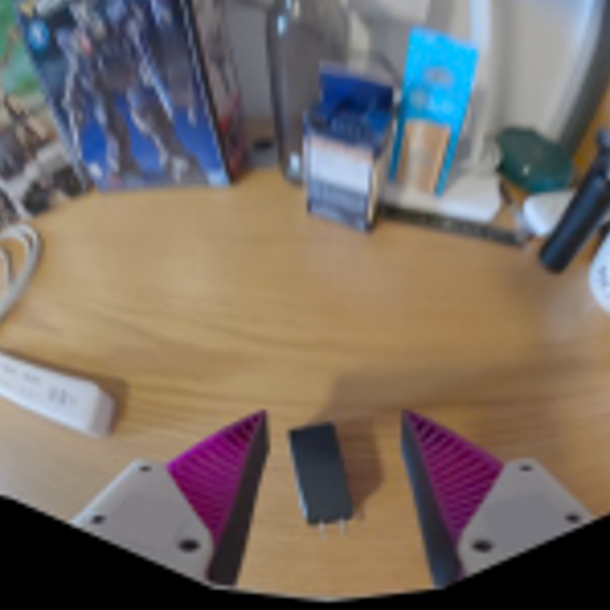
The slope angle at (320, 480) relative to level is 2 deg.
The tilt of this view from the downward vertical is 28 deg.
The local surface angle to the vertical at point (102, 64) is 3 deg.
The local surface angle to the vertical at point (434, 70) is 0 deg.
